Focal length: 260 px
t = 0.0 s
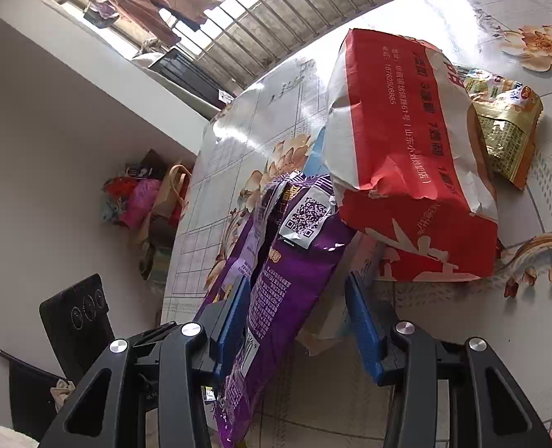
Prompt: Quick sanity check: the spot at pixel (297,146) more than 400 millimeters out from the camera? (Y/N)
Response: N

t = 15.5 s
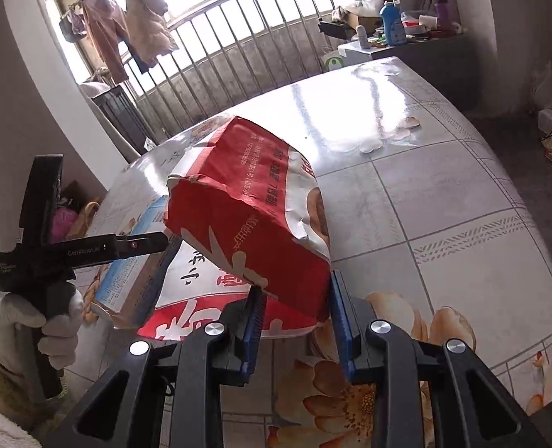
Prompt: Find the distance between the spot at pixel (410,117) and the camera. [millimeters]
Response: 270

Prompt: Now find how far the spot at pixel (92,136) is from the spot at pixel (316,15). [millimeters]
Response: 1988

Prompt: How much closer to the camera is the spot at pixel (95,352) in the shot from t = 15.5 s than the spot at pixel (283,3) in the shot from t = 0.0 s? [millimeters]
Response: 1361

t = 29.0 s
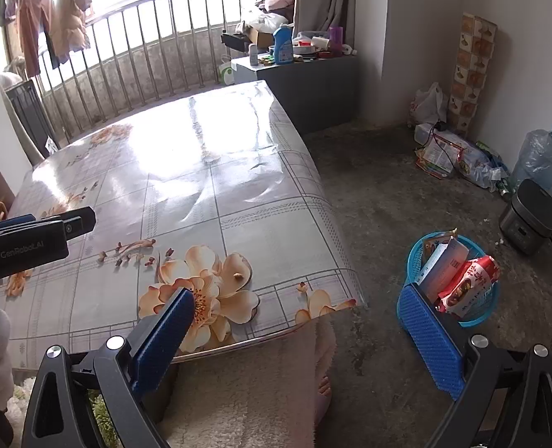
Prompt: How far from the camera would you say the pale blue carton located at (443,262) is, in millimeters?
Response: 478

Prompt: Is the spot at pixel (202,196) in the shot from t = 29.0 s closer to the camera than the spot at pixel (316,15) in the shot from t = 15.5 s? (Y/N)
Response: Y

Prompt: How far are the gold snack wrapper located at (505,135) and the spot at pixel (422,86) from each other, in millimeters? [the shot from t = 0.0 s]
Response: 63

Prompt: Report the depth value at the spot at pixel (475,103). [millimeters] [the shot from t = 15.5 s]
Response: 917

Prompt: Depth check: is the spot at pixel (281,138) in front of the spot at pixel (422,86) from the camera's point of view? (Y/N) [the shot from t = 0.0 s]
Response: N

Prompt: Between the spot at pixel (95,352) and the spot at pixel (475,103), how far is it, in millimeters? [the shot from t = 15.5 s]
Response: 1629

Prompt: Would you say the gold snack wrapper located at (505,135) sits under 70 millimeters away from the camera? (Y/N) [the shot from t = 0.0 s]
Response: N

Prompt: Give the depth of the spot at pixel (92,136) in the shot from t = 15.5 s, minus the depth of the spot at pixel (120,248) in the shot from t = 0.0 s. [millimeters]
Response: -259

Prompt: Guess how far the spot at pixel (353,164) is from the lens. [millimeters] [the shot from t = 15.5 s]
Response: 250

